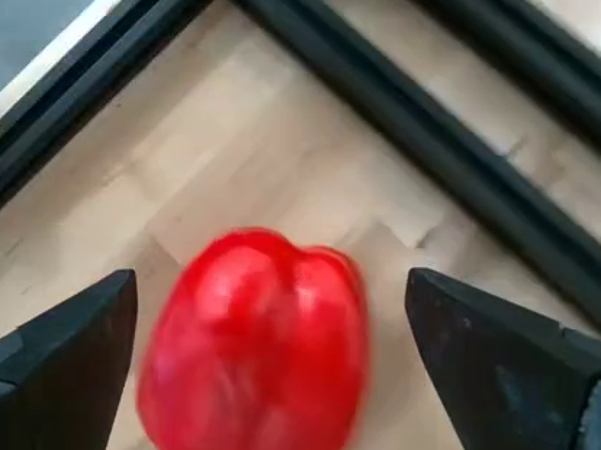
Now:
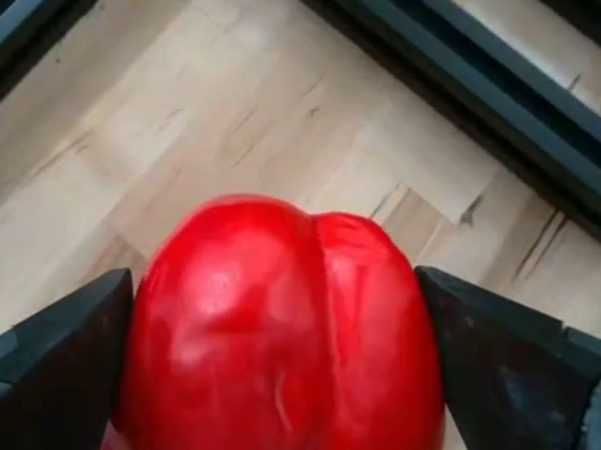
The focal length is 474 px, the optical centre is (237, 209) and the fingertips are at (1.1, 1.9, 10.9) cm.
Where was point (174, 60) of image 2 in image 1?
[205, 109]
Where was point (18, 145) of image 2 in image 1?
[86, 166]
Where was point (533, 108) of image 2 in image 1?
[475, 169]
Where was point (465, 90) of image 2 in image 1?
[420, 151]
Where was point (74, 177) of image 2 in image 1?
[125, 193]
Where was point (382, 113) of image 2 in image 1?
[361, 158]
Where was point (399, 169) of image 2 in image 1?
[370, 202]
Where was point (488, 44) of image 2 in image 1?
[441, 118]
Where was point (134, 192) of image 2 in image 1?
[167, 206]
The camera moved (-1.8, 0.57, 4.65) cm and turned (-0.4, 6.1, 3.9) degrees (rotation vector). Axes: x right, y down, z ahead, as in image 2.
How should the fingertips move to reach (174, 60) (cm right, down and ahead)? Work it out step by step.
In image 1: (205, 109)
Lens distortion: small
Without the rotation = (205, 109) rotated by (0.4, -6.1, -3.9) degrees = (147, 108)
Parallax in y = 108 - 60 = 48 px
Pixels from centre = 108 - 209 = -101 px
Depth = (focal length * move down - pixels from centre * move ahead) / parallax = (474 * 0.57 - (-101) * 4.65) / 48 = (270.18 - (-469.65)) / 48 = 739.83 / 48 = 15.4 cm
Right of the camera = (x - centre x) * depth / focal length = (174 - 237) * 15.4 / 474 = -2.0 cm
Down from the camera = (y - centre y) * depth / focal length = (60 - 209) * 15.4 / 474 = -4.8 cm
From the fingertips = (right, down, depth) - fingertips = (-2.0, -4.8, 15.4) - (1.1, 1.9, 10.9) = (-3.1, -6.7, 4.5) cm
Would closing now pinch that exact spot? no
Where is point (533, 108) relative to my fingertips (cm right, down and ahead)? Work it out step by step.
In image 1: (475, 169)
Lens distortion: small
Without the rotation = (475, 169) rotated by (0.4, -6.1, -3.9) degrees = (412, 154)
Parallax in x = 412 - 533 = -121 px
Pixels from centre = 412 - 237 = 175 px
Depth = (focal length * move right - pixels from centre * move ahead) / parallax = (474 * (-1.8) - 175 * 4.65) / (-121) = (-853.2 - 813.75) / (-121) = -1666.95 / (-121) = 13.8 cm
Right of the camera = (x - centre x) * depth / focal length = (533 - 237) * 13.8 / 474 = 8.6 cm
Down from the camera = (y - centre y) * depth / focal length = (108 - 209) * 13.8 / 474 = -2.9 cm
From the fingertips = (right, down, depth) - fingertips = (8.6, -2.9, 13.8) - (1.1, 1.9, 10.9) = (7.5, -4.8, 2.9) cm
Would closing now pinch that exact spot? no
